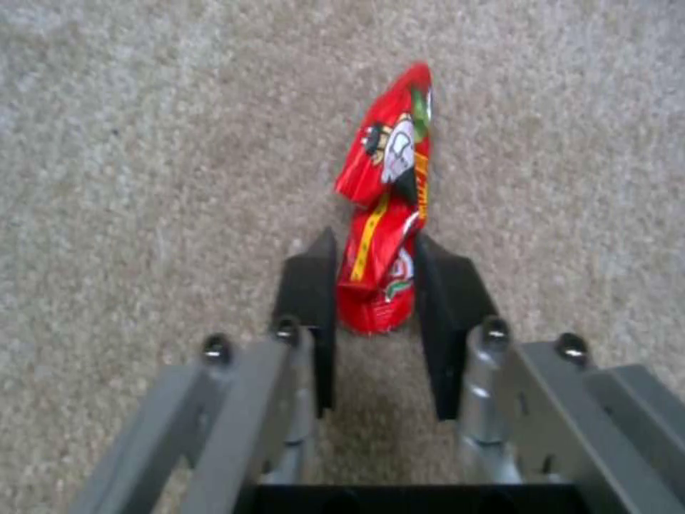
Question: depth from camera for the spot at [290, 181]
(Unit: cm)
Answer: 14.2 centimeters

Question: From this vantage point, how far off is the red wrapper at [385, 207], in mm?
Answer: 125 millimeters

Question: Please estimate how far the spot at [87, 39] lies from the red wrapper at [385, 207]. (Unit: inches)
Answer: 5.4 inches

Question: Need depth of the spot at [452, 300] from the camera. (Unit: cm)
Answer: 9.5 centimeters

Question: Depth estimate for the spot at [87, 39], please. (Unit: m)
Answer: 0.147 meters

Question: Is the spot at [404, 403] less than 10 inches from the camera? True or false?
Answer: true

